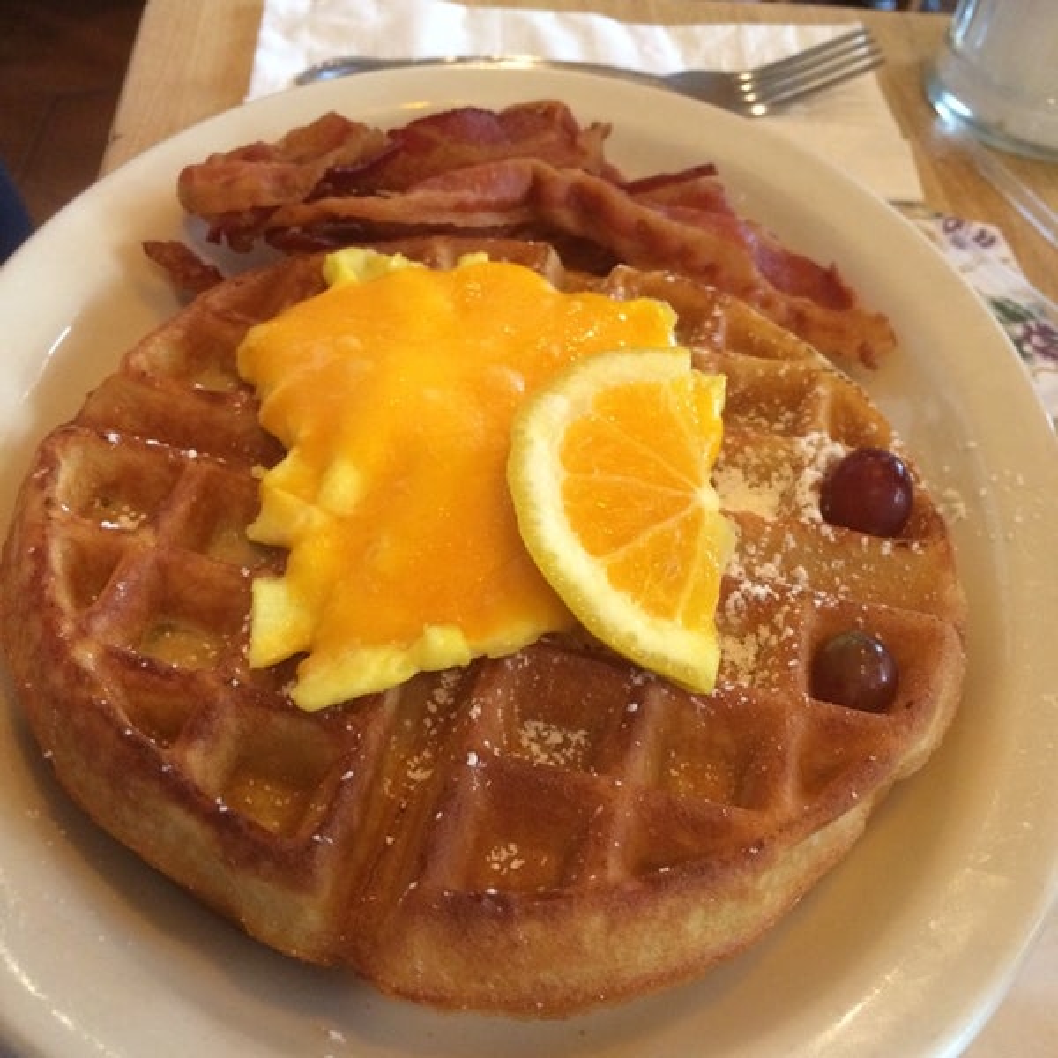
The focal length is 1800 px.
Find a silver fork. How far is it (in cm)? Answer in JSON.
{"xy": [702, 87], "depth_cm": 53.0}
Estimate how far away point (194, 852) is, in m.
0.325
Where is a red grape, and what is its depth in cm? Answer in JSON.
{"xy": [868, 492], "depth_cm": 37.3}
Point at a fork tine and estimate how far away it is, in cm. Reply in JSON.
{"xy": [813, 57], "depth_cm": 53.9}
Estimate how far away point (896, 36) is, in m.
0.578
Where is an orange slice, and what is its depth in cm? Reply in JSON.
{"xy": [628, 505], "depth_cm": 34.1}
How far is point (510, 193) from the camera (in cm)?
43.4
